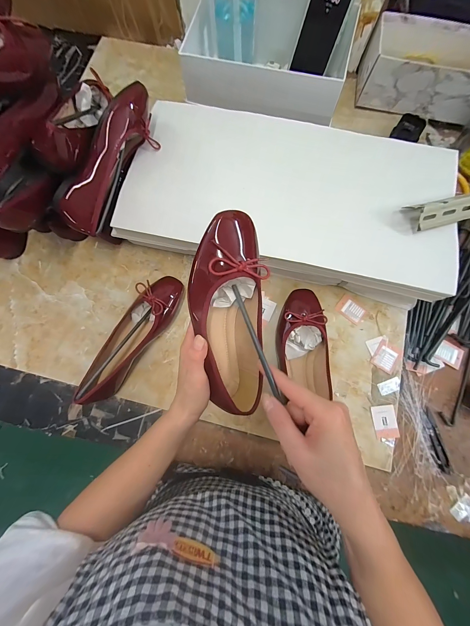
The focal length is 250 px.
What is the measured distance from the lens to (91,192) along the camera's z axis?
39.4 centimetres

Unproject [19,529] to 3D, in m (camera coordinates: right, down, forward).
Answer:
(-0.238, 0.239, 0.272)

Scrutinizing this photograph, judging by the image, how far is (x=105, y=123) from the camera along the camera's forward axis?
1.200 feet

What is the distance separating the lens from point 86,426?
42.8cm

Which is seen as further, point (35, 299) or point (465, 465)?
point (35, 299)

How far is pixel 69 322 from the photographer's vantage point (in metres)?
0.46

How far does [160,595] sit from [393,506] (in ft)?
1.27

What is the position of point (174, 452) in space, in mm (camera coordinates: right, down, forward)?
(-78, 179, 318)

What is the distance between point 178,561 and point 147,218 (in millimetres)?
452

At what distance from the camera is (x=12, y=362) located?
445mm

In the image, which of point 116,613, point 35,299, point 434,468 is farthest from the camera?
point 35,299

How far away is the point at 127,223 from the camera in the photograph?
0.42 meters

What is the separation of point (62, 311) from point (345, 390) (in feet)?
1.74

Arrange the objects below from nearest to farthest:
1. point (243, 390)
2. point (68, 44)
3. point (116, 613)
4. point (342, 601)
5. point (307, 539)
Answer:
point (116, 613) < point (342, 601) < point (307, 539) < point (243, 390) < point (68, 44)

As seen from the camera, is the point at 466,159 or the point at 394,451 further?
the point at 466,159

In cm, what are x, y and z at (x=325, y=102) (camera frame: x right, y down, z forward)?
(16.1, -37.5, 44.3)

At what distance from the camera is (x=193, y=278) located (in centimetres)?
27.7

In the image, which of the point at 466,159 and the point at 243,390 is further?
the point at 466,159

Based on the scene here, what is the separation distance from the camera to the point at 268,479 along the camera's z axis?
399mm

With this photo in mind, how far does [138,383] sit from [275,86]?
0.56 meters

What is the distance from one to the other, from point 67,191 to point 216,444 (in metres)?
0.46

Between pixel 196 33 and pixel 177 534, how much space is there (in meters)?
0.76

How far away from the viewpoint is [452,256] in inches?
14.67
